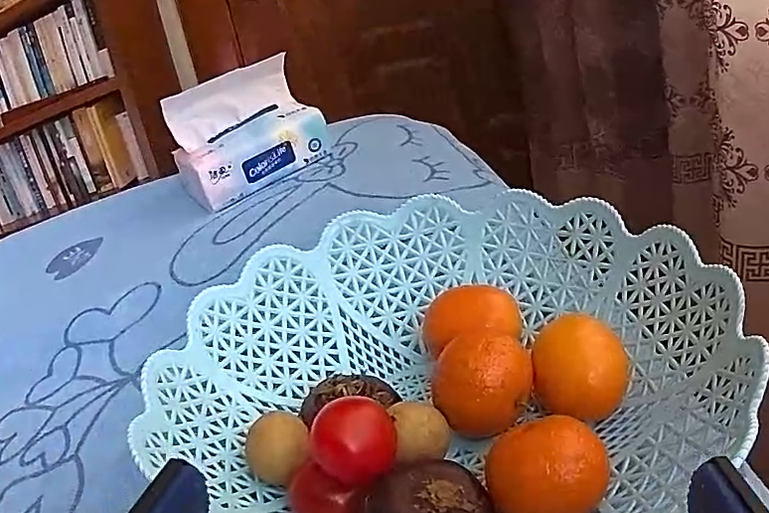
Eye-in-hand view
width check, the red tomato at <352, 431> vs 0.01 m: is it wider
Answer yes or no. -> yes
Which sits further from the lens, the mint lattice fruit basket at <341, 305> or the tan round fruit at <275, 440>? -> the mint lattice fruit basket
